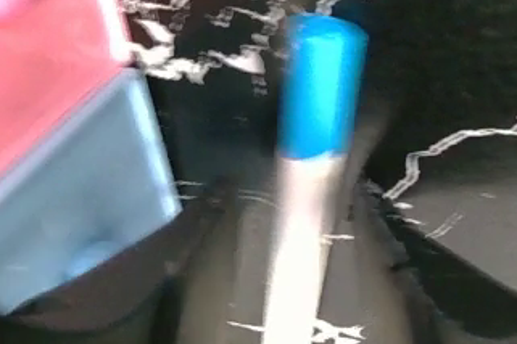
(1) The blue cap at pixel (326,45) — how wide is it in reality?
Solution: Roughly 0.6 inches.
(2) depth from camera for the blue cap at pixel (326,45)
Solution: Roughly 4.9 inches.
